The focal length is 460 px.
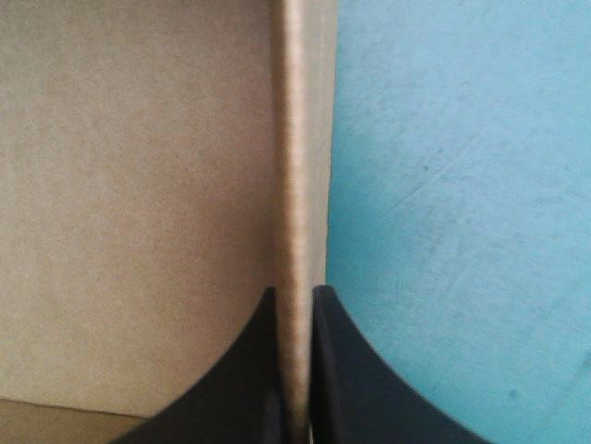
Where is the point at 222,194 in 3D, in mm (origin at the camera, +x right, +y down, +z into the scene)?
(-29, -2, 181)

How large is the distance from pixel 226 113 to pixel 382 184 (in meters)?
0.079

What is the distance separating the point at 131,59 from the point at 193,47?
0.026 meters

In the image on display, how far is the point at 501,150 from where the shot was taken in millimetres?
201

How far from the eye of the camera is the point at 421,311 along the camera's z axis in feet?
0.706

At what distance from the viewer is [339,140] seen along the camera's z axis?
20.6 centimetres

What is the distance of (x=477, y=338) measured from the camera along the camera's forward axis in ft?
0.706

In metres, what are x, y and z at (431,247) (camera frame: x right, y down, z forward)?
(0.063, 0.022, 0.210)

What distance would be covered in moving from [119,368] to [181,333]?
3.6cm

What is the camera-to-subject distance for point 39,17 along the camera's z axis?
17.9cm

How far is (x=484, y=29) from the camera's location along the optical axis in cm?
19.2

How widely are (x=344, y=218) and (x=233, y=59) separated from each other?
0.087 metres

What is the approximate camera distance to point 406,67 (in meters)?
0.198

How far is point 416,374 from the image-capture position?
220 mm

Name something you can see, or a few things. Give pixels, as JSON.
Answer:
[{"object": "upright wall", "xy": [297, 232]}]
